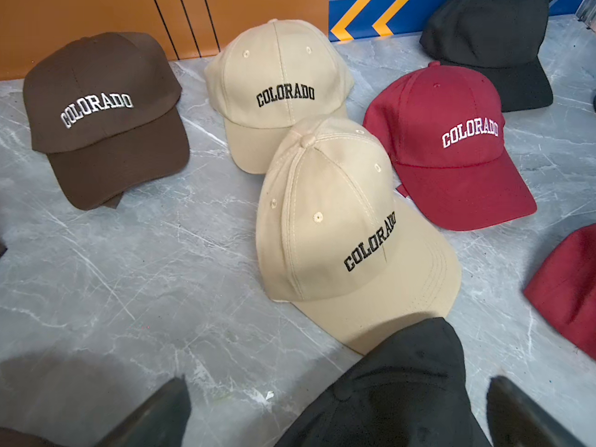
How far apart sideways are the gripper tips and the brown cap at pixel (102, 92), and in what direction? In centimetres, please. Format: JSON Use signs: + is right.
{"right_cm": -28.1}

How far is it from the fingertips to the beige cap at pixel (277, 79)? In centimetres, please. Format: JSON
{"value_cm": 38.2}

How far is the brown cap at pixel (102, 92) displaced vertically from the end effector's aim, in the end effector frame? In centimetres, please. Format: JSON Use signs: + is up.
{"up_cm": 4.7}

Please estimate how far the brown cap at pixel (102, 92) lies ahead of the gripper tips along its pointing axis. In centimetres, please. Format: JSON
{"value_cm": 32.7}

